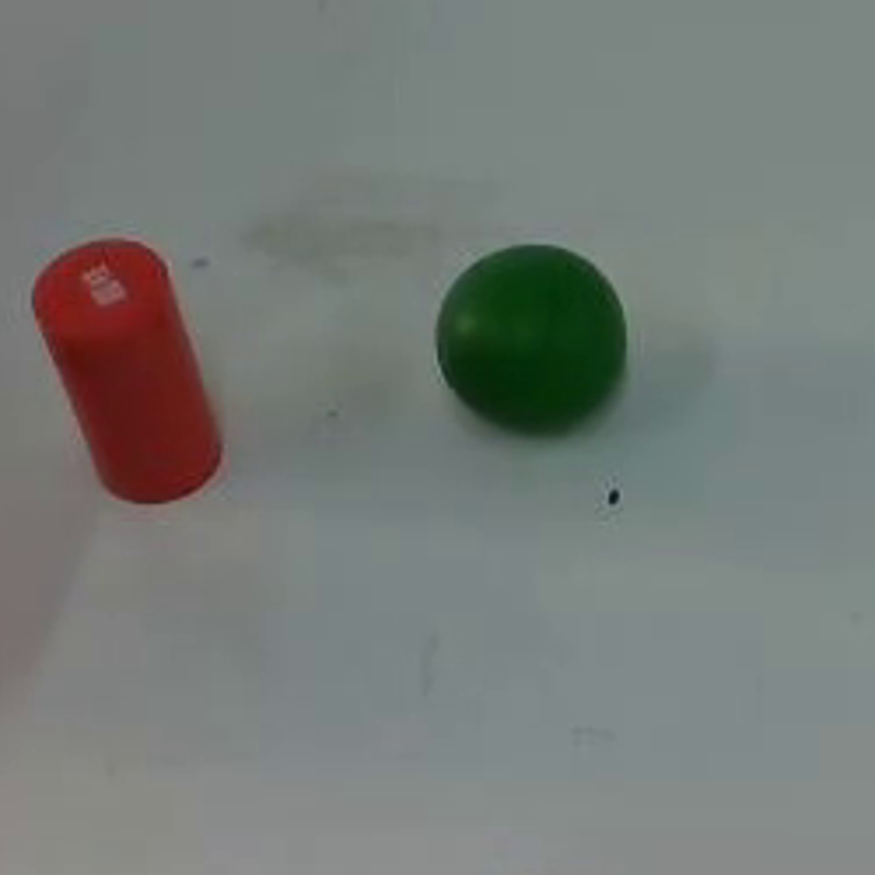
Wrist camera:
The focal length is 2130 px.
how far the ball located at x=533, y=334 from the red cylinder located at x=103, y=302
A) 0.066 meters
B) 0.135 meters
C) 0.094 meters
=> C
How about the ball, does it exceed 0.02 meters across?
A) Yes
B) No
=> A
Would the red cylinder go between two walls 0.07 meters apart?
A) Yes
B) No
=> A
